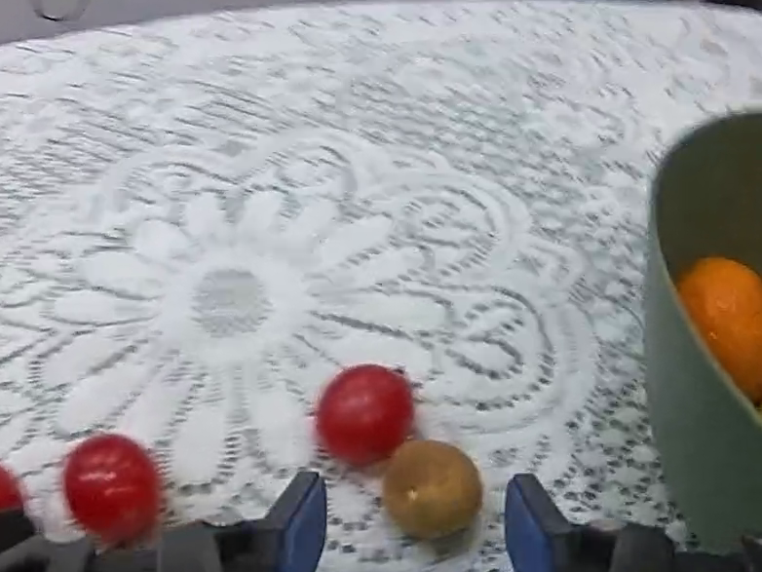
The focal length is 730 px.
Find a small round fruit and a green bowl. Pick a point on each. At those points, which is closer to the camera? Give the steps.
Small round fruit: at (431, 489), depth ≈ 18.7 cm
Green bowl: at (745, 186), depth ≈ 22.8 cm
Comparison: 18.7 < 22.8
Closer to the camera: small round fruit
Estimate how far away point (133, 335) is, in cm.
25.1
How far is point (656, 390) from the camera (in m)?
0.181
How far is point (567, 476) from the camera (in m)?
0.216
